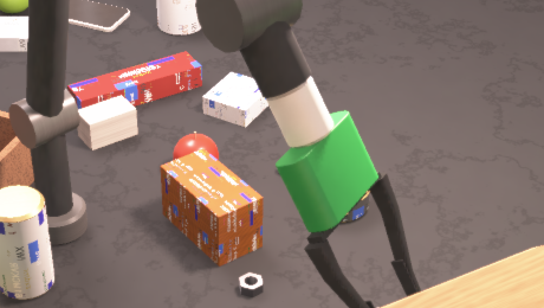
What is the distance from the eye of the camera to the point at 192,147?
1.481m

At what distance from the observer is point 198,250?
139.3 centimetres

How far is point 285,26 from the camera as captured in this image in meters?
0.883

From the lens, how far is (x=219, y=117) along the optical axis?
5.345ft

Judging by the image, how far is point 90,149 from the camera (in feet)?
5.132

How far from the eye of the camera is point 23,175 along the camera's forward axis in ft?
4.833

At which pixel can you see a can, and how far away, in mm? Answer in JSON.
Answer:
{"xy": [175, 0], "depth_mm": 1784}
